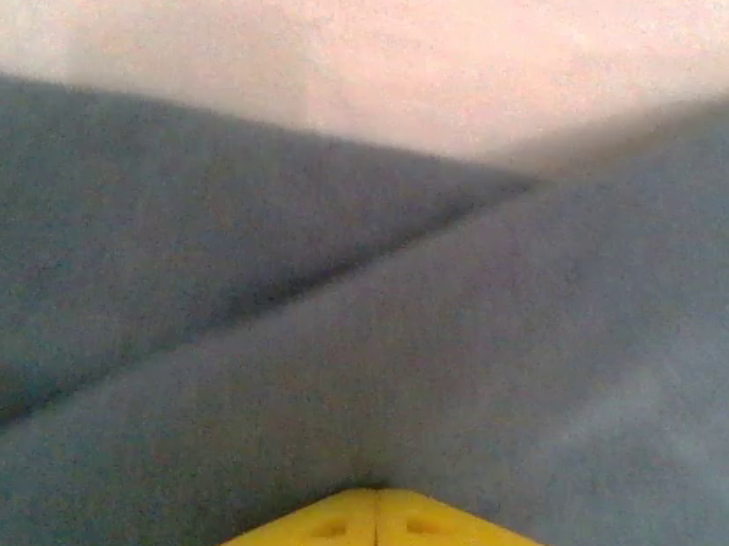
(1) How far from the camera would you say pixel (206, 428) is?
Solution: 0.085 m
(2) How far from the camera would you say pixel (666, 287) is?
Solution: 0.102 m
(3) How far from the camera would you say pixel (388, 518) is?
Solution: 0.081 m
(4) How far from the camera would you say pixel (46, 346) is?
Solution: 0.083 m
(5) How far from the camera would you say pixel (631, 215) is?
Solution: 0.099 m
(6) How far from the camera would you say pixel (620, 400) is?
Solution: 0.100 m
